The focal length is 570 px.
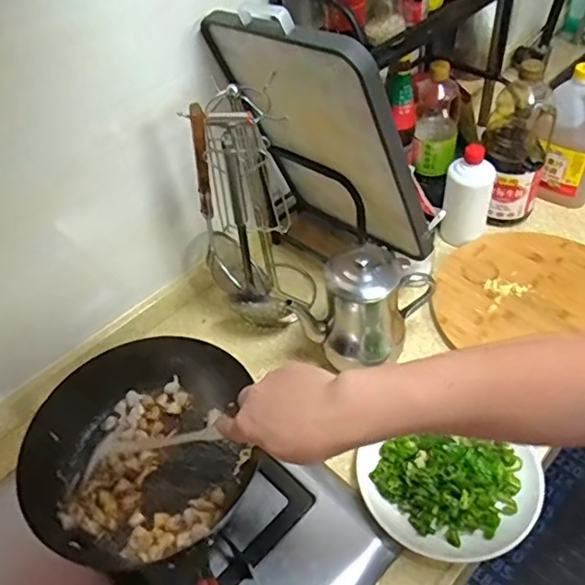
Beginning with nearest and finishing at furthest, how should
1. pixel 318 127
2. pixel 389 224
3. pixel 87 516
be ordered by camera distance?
pixel 87 516, pixel 318 127, pixel 389 224

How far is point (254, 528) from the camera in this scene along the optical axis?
716 millimetres

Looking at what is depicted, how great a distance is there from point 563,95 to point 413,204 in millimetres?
435

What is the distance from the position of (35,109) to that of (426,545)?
2.477 ft

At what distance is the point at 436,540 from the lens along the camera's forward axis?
67.9 centimetres

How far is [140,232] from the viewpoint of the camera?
962 mm

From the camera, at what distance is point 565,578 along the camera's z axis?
135.6cm

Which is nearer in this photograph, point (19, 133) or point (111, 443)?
point (111, 443)

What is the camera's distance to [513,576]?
1.37 metres

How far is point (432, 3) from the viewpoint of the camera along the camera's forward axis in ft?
2.78

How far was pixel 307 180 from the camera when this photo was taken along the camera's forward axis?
89.9 cm

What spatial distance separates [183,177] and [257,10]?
273mm

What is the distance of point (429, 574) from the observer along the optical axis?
674mm

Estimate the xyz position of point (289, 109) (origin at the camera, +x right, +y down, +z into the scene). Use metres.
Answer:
(-0.004, -0.242, 0.748)

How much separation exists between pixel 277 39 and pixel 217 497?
53.1 centimetres

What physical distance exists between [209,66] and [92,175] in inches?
10.09

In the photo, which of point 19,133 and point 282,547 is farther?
point 19,133

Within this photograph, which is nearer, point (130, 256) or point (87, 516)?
point (87, 516)

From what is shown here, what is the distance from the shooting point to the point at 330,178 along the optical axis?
32.79 inches

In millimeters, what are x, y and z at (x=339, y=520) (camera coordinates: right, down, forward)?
(58, 279, 718)

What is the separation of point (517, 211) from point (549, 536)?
85.4 cm

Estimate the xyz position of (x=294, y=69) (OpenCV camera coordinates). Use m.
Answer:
(0.002, -0.262, 0.664)

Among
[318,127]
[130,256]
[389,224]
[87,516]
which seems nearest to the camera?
[87,516]
